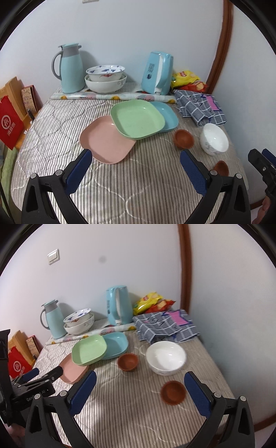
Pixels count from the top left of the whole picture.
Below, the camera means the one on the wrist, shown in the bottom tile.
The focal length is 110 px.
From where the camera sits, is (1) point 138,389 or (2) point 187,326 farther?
(2) point 187,326

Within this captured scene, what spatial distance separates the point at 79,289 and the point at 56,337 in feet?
1.102

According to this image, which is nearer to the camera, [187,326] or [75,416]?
[75,416]

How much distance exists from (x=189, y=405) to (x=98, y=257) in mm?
786

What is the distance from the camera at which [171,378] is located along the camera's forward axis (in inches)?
12.40

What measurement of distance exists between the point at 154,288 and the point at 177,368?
530 mm

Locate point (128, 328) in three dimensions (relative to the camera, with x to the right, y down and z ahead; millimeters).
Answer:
(-59, -63, 515)

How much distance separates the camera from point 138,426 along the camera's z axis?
0.211 metres

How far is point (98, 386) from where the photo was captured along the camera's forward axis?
0.307m

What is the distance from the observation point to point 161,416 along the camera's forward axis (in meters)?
0.228

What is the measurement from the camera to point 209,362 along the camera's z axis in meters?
0.341

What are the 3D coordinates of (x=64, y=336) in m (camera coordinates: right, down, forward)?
(-0.471, -0.032, 0.541)

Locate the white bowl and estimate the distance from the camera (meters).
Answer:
[166, 357], 0.355 meters

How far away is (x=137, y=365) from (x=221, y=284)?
19.76 inches

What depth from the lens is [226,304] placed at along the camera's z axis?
326mm

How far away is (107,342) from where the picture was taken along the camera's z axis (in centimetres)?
46.3

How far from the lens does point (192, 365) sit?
1.125 ft
